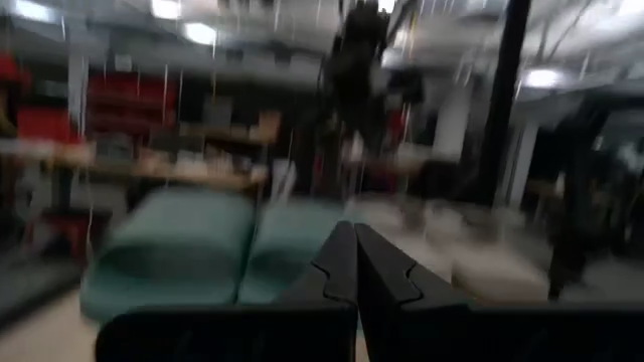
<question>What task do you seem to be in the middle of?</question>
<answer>I may be about to handle the footwear-like items in front of me, but the picture is too blurry to tell exactly what the task is.</answer>
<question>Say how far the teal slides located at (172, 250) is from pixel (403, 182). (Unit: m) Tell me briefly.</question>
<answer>That's roughly 2.53 m.</answer>
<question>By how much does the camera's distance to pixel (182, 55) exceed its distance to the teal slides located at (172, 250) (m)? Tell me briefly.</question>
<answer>Pixel (182, 55) is farther by 3.83 m.</answer>
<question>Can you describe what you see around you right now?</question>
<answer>I'm looking across a dim, blurry workshop-like room with bright ceiling lights and cluttered benches in the background. In front of me are two teal objects with openings facing me, and some pale objects sit to their right. My dark gripper is at the bottom of the view.</answer>
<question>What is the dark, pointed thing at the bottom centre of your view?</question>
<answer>It's my own gripper, with its black fingers close together.</answer>
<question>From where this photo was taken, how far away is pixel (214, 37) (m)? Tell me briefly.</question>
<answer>Looks like 4.12 m.</answer>
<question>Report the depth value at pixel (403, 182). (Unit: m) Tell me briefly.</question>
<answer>Maybe 2.64 m.</answer>
